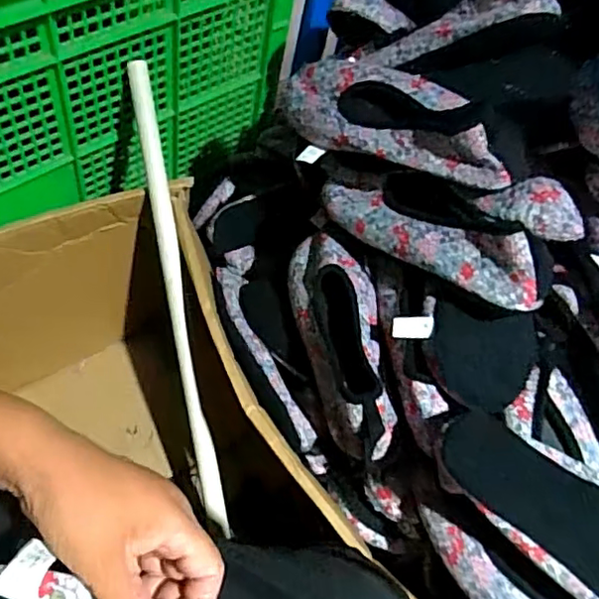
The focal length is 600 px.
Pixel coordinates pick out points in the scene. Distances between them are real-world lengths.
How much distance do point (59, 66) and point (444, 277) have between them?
455 mm

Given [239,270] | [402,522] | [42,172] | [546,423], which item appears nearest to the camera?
[546,423]

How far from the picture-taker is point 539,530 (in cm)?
51.6

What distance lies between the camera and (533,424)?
0.57 meters

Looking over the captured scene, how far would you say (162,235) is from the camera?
71.3cm

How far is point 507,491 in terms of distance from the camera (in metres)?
0.52

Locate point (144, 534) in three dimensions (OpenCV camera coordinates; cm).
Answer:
(-8.5, 12.5, 31.3)

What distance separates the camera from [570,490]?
535mm

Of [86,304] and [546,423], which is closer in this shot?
[546,423]

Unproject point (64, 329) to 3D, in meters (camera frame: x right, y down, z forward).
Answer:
(-0.338, 0.043, 0.816)

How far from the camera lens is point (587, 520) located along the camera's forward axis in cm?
53.2

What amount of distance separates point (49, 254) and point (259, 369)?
0.992 feet

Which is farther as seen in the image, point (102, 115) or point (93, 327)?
point (93, 327)

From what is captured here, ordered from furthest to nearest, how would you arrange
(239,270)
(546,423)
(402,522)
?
(239,270)
(402,522)
(546,423)

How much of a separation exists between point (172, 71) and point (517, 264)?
482 mm

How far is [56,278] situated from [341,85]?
0.42 meters

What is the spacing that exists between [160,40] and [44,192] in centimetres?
23.5

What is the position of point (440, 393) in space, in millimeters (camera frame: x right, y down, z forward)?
(121, 83, 558)

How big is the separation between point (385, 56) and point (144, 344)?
0.52 metres

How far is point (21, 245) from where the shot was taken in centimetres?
65.9

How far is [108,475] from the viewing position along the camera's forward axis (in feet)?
1.05

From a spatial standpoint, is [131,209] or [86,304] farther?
[86,304]

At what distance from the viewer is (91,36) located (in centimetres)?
61.8
